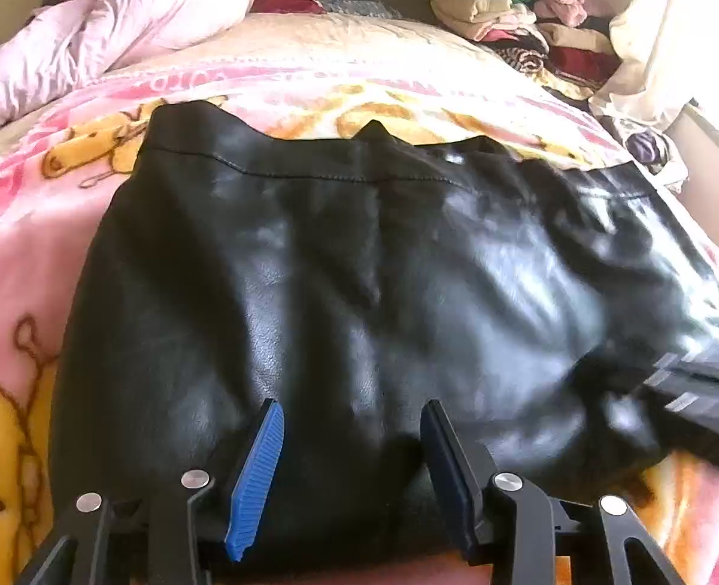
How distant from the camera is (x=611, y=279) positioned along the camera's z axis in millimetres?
198

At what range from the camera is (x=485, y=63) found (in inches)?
35.53

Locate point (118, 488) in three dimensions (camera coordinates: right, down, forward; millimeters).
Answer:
(-77, 61, 87)

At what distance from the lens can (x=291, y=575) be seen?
0.098m

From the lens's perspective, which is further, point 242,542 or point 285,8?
point 285,8

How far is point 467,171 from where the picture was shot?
23.7 centimetres

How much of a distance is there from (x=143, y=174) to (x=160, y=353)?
10.5 cm

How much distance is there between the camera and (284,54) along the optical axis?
633 mm

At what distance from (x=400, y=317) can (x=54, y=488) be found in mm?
150

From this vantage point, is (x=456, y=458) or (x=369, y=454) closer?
(x=456, y=458)

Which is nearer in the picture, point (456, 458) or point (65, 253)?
point (456, 458)

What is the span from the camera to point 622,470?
0.429 feet

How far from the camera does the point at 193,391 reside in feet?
0.373

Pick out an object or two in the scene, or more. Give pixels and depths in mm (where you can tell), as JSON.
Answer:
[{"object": "pink quilt", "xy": [111, 17]}, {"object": "black jacket", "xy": [351, 275], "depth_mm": 157}]

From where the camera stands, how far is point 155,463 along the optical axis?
0.095m

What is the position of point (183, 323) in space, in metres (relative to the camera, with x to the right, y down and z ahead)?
(-0.066, 0.011, 0.127)

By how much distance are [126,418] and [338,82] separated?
0.486m

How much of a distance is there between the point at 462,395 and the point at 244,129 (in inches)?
7.32
